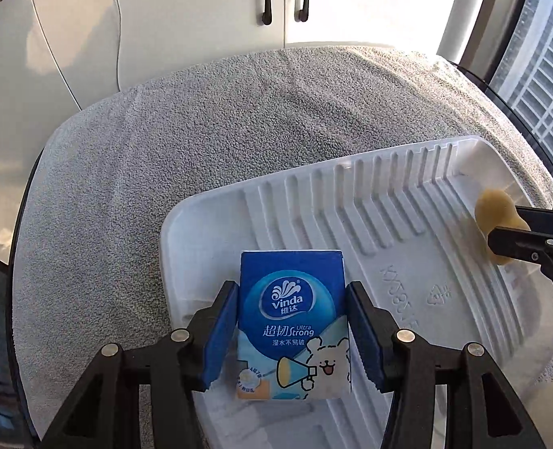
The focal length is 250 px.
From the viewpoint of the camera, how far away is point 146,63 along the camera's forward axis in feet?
0.969

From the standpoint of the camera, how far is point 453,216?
0.155 meters

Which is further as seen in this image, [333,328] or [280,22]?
[280,22]

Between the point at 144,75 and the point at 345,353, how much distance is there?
17.55 inches

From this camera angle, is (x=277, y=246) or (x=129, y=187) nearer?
(x=277, y=246)

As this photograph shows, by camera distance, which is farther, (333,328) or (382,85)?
(382,85)

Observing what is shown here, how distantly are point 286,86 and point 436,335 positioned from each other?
0.837ft

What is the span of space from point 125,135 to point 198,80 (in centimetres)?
10.9

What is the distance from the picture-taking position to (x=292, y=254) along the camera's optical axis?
0.391ft

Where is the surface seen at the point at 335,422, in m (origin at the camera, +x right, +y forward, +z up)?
(0.030, 0.101, -0.108)

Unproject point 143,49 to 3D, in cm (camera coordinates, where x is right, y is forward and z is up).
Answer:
(-21.0, 27.3, 26.8)

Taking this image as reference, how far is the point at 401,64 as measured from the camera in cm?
27.3

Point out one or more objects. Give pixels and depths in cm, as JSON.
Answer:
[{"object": "sponge", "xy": [495, 215], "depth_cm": 12.0}, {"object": "single blue tissue pack", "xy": [293, 326], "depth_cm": 10.3}]

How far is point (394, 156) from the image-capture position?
14.8 cm

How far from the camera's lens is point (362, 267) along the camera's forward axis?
0.142 metres

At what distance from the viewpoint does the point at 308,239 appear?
0.497 feet

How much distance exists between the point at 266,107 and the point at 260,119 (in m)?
0.019

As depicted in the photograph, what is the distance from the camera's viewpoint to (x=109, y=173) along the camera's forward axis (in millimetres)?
186
